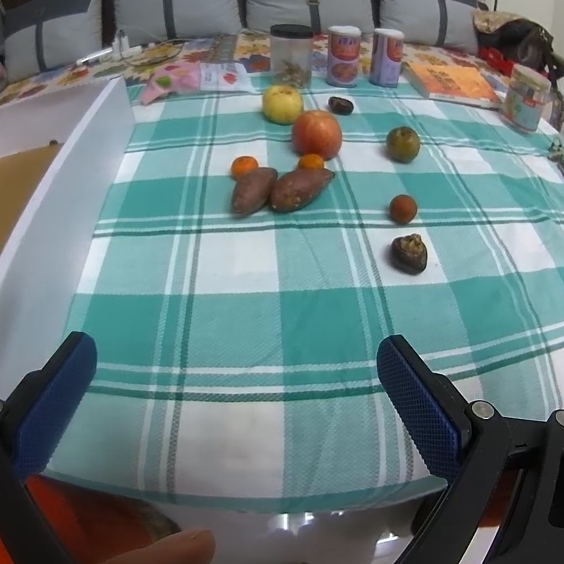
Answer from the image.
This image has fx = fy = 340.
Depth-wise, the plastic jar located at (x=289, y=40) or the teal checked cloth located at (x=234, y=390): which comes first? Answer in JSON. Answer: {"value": "teal checked cloth"}
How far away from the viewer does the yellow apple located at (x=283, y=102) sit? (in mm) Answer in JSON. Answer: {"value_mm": 478}
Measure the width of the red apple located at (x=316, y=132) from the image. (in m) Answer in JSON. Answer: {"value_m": 0.064}
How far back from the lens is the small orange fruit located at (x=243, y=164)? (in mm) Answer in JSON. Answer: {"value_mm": 402}
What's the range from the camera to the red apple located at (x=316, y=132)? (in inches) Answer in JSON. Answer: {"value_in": 15.7}
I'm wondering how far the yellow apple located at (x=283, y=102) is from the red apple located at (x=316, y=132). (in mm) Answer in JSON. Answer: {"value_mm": 110}
